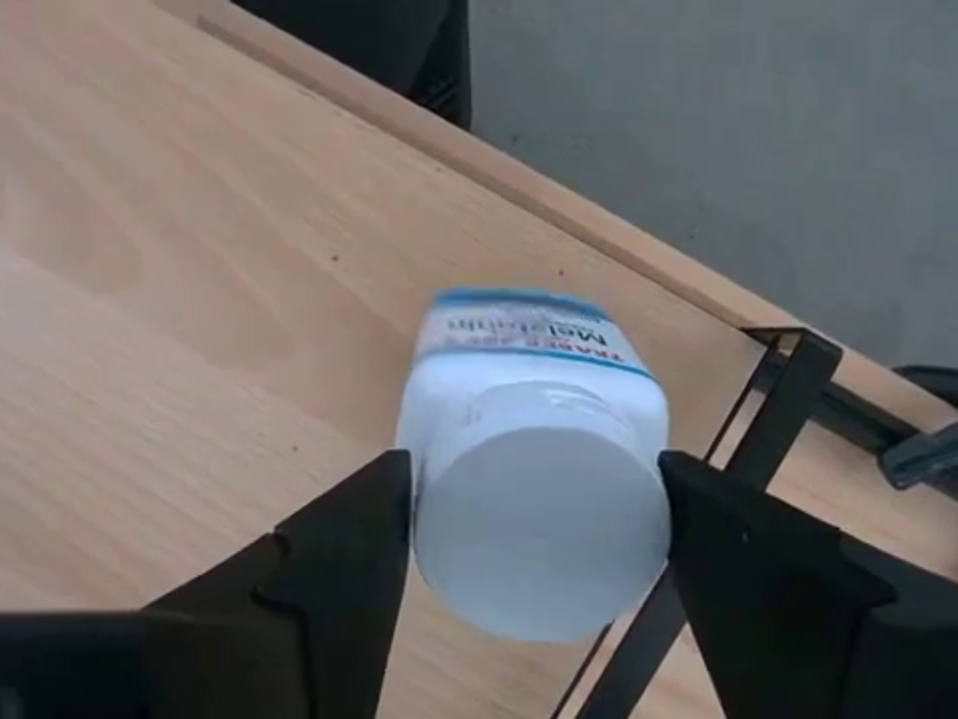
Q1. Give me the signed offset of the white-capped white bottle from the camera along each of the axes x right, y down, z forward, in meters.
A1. (0.007, 0.009, 0.091)

